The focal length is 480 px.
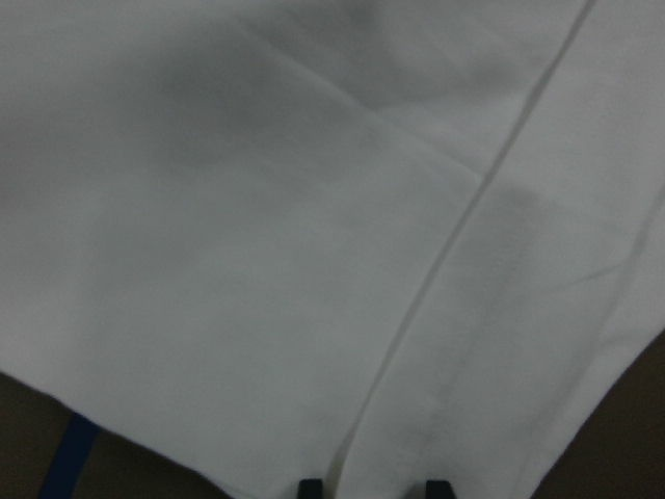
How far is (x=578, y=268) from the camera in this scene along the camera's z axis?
16.4 cm

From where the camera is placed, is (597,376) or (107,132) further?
(597,376)

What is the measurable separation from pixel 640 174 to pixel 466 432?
0.353ft

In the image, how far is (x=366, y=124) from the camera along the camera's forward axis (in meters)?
0.160

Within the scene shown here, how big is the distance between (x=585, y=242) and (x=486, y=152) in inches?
1.81

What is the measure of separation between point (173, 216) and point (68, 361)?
0.054 m

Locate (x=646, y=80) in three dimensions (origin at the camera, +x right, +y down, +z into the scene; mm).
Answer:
(109, -58, 167)

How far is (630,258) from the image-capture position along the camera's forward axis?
166 mm

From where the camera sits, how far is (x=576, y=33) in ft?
0.539

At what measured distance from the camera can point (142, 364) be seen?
15.1 centimetres

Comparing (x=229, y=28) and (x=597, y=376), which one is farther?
(x=597, y=376)

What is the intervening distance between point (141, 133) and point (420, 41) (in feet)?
0.308

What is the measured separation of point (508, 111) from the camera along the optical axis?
16.2 cm

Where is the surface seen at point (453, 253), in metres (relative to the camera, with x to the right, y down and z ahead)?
(0.040, 0.002, 0.163)

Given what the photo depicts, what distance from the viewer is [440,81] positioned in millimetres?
160

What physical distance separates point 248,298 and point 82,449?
7.3cm

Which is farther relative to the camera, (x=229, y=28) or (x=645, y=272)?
(x=645, y=272)

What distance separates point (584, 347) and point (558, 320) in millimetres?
14

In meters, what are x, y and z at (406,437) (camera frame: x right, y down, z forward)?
(0.024, 0.063, 0.160)

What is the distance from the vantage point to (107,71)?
0.470 ft

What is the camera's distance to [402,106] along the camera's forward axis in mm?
161
